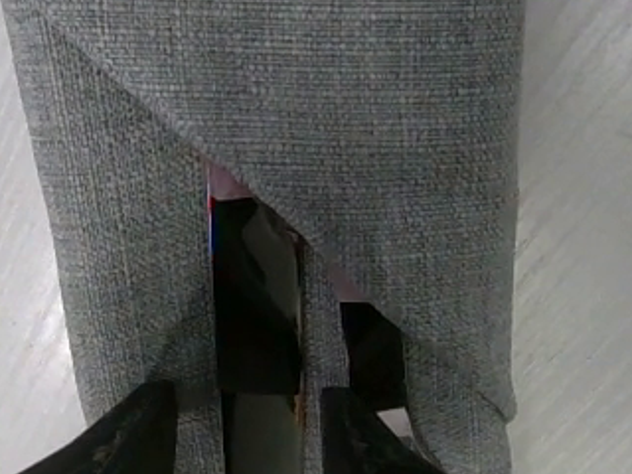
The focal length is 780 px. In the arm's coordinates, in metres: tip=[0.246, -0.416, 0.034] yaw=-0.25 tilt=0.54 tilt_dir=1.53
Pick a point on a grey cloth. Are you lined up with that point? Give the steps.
Grey cloth: at (281, 4)
Spot straight below the gripper: (248, 389)
Gap right in the image ≈ 0.008 m
Gap up in the image ≈ 0.070 m
Image right, in the arm's axes = (cos(yaw), sin(yaw)) = (cos(-0.25), sin(-0.25)) = (0.969, -0.247)
Image up, in the arm's axes = (-sin(yaw), cos(yaw)) = (0.247, 0.969)
Move = gap right * image right + gap up * image up = 0.008 * (0.969, -0.247) + 0.070 * (0.247, 0.969) = (0.025, 0.066) m
New position = tip + move = (0.246, -0.416) + (0.025, 0.066) = (0.271, -0.350) m
Distance to move = sqrt(0.025^2 + 0.066^2) = 0.071 m
Lined up (within 0.02 m)? 0.071 >= 0.02, so no
